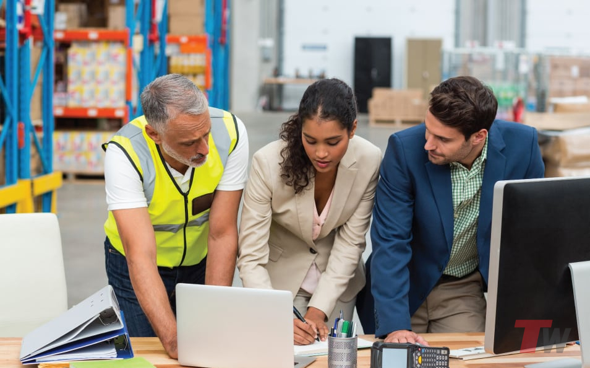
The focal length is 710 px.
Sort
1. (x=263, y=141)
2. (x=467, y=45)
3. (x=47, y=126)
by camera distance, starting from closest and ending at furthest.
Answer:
(x=47, y=126), (x=263, y=141), (x=467, y=45)

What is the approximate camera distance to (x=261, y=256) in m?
2.41

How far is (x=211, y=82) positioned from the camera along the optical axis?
11.0 metres

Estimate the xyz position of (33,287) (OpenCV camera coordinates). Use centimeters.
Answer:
(-89, 35, 243)

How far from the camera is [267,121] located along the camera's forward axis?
44.9 ft

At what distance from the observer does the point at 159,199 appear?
2.28 metres

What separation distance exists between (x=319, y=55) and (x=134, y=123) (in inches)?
613

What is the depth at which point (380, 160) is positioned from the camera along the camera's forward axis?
2.45 m

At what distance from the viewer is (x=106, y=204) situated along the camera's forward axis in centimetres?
704

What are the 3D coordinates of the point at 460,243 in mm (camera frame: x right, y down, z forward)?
(544, 196, 2334)

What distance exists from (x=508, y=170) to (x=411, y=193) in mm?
314

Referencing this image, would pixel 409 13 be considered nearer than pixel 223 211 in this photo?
No

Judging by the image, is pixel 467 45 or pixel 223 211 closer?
pixel 223 211

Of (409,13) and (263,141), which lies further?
(409,13)

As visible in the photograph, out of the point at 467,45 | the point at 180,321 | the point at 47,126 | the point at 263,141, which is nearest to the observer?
the point at 180,321

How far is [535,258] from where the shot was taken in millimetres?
1593

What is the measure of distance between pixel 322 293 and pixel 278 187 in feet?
1.28

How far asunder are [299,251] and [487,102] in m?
0.89

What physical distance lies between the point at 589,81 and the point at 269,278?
10126mm

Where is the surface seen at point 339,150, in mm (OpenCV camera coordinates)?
(136, -104, 2184)

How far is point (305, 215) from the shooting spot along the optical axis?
244 centimetres

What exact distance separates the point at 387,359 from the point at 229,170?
89 centimetres

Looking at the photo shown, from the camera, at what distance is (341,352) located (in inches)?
69.2
